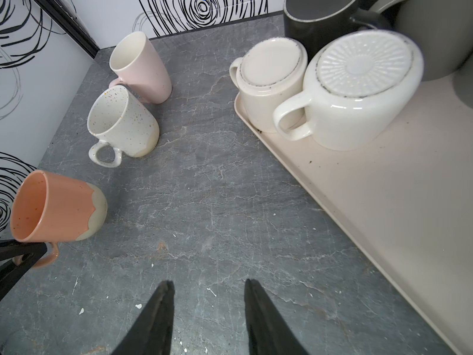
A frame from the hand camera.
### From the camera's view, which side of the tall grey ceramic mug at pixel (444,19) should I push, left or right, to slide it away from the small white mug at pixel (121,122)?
Left.

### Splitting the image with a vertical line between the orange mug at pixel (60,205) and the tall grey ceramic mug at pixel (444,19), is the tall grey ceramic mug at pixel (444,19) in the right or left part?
Right.

